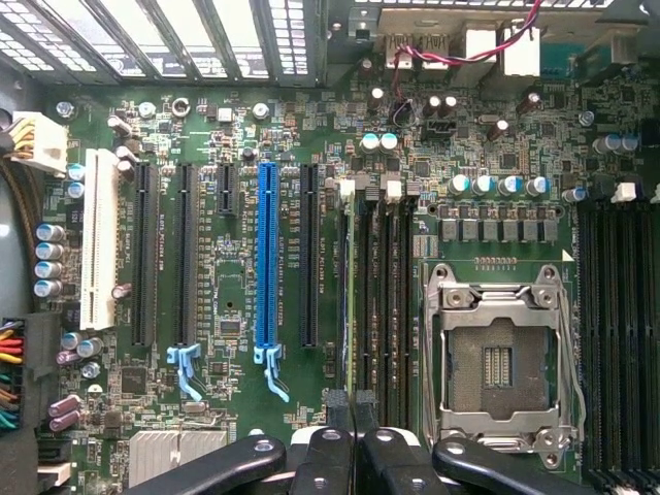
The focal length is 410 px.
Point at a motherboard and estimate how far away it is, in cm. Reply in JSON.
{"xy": [301, 244], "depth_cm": 20.5}
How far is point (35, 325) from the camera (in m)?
0.186
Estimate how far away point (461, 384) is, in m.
0.205
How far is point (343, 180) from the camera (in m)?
0.194
